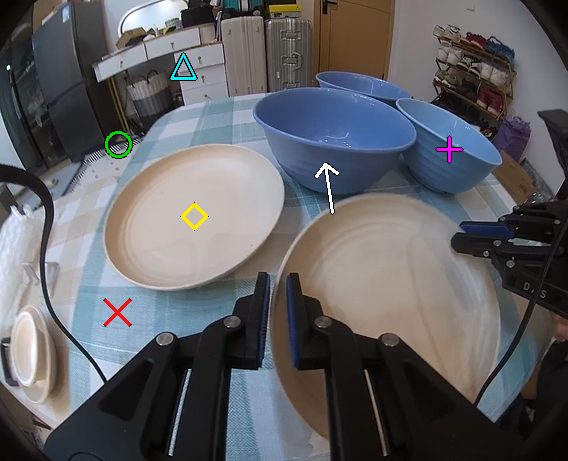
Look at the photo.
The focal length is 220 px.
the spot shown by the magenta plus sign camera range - 190 mm
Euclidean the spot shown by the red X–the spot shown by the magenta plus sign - 418 mm
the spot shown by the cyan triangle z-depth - 1378 mm
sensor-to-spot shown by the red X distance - 165 mm
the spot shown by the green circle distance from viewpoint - 1638 mm
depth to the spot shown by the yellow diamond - 244 mm
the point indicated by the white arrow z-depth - 188 mm
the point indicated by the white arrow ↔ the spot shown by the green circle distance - 2317 mm
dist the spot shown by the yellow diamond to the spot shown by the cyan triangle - 1892 mm
